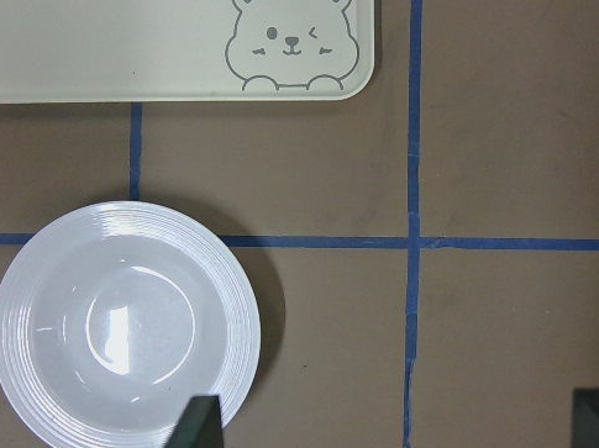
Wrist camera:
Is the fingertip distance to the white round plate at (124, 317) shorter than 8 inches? no
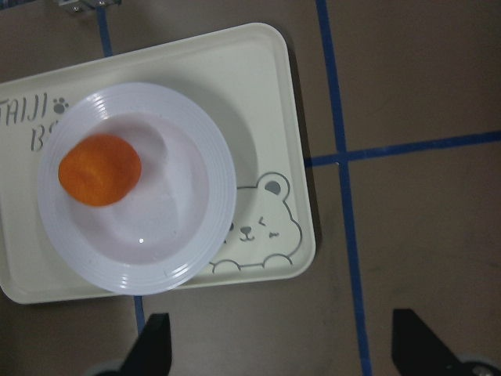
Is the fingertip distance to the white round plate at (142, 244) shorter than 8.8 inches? no
